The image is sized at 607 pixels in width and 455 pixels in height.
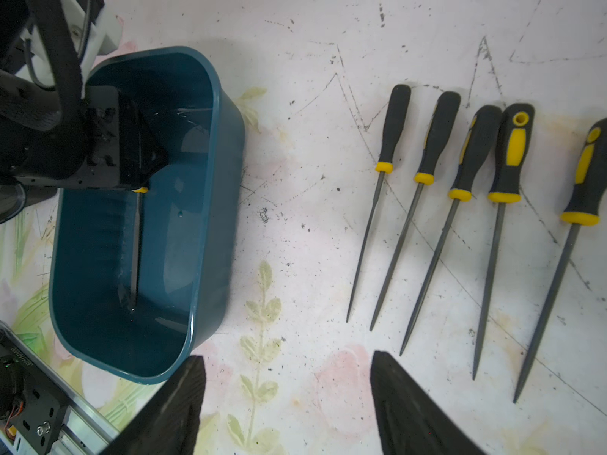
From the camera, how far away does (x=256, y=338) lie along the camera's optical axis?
23.4 cm

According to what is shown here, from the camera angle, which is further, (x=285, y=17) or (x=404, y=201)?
(x=285, y=17)

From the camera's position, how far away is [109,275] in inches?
10.28

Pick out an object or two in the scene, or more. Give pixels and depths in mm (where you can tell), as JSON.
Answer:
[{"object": "teal box", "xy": [217, 165]}, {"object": "base plate", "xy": [28, 378], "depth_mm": 302}, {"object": "file", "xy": [136, 243], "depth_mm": 268}]

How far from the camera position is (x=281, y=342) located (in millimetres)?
227

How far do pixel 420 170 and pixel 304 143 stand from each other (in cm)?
9.8

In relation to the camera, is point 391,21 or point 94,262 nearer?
point 391,21

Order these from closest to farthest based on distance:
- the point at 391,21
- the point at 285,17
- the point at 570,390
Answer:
the point at 570,390 → the point at 391,21 → the point at 285,17

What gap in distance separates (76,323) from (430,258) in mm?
314

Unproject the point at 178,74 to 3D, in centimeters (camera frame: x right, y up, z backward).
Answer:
(-11.0, 12.5, -21.3)

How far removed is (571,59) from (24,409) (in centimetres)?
63.1

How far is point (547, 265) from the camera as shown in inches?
7.19

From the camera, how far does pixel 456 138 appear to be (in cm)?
20.0

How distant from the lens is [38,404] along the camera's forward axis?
29.2 centimetres

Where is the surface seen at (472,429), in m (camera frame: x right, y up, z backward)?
(0.116, -0.131, -0.189)

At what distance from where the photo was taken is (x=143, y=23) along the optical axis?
289mm

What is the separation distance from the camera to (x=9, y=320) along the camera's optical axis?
333 millimetres

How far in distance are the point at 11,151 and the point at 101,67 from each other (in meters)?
0.125
